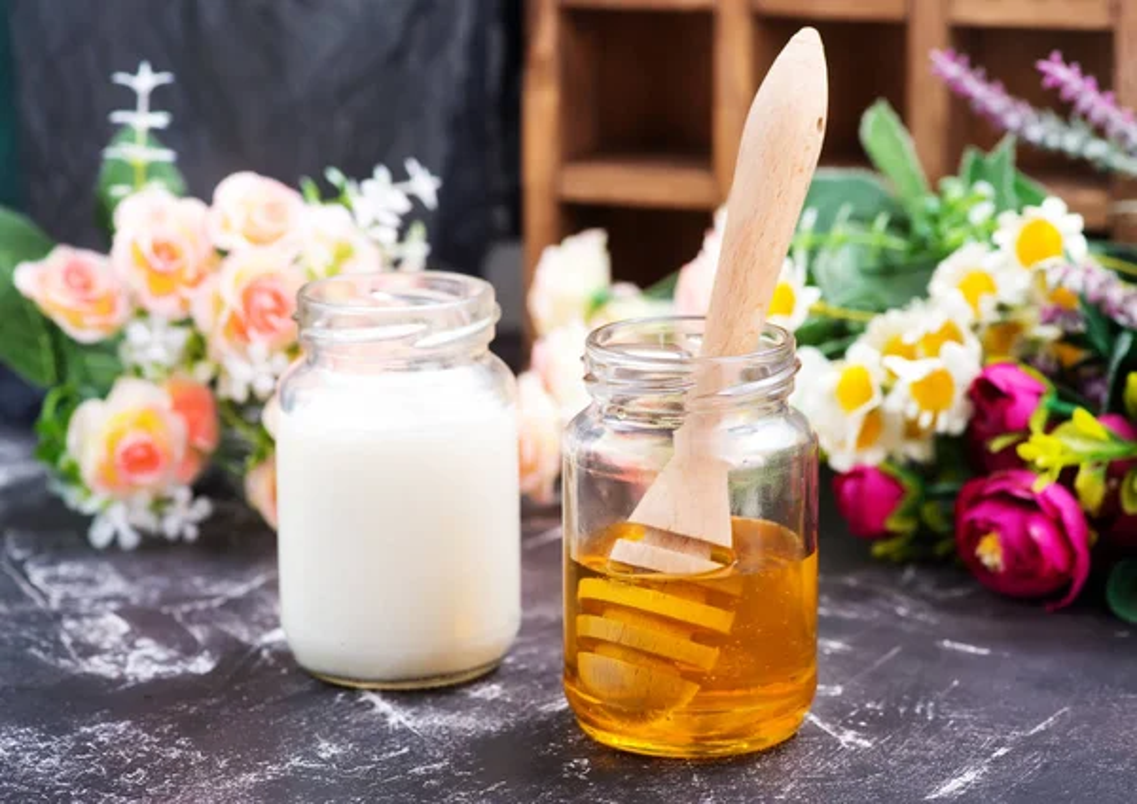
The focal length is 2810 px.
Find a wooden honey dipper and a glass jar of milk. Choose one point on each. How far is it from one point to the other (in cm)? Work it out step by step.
Wooden honey dipper: at (696, 473), depth ≈ 59.2 cm
Glass jar of milk: at (398, 484), depth ≈ 63.2 cm
Difference across the image ≈ 6.5 cm
Depth difference = 63.2 - 59.2 = 4.0 cm
Straight-line distance = √(difference across the image² + depth difference²) = √(6.5² + 4.0²) = 7.6 cm
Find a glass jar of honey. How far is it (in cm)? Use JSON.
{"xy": [673, 588], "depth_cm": 59.1}
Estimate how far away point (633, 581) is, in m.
0.595
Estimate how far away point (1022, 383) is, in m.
0.705
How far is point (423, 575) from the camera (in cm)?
63.7
